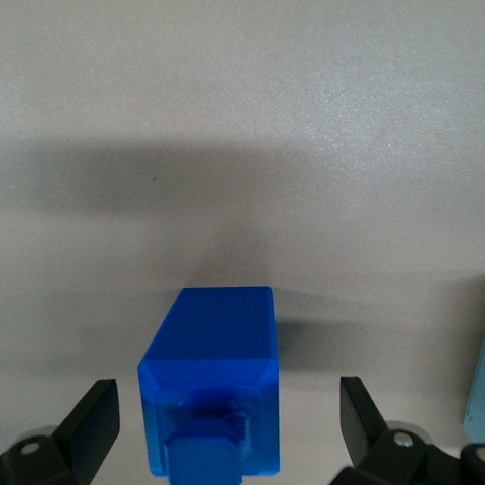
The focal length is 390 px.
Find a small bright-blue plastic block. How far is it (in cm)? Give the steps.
Pixel: (208, 369)
Edge pixels: (141, 387), (278, 385)
Apparent size = √((278 − 141)² + (387 − 385)²) = 137 px
Actual size ≈ 4.4 cm
Depth = focal length × actual size / apparent size = 390 × 4.4 / 137 = 12.5 cm
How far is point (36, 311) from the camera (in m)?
0.194
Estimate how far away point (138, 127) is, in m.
0.173
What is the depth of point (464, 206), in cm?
18.1
